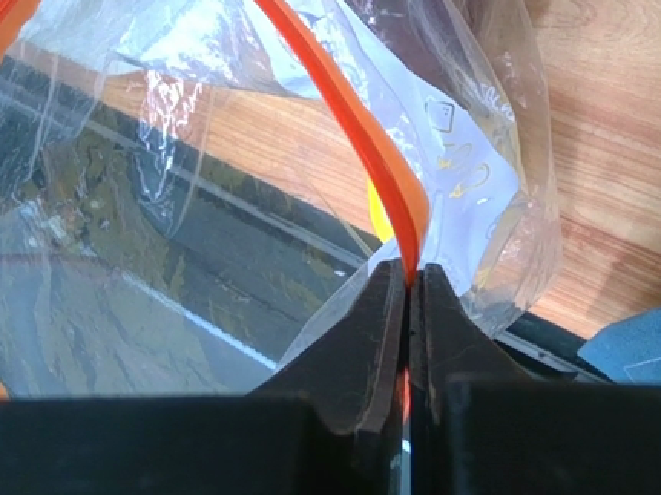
Along the depth axis, pixel (651, 272) lies beyond pixel (500, 359) by 21.3 cm.
From the lens, pixel (405, 265) is about 12.6 cm away.
The depth of pixel (279, 157) is 41.3 cm.
The estimated depth of pixel (583, 5) from the camera is 25.8 cm.
The distance from the camera to pixel (310, 155) comes out to 39.6 cm.
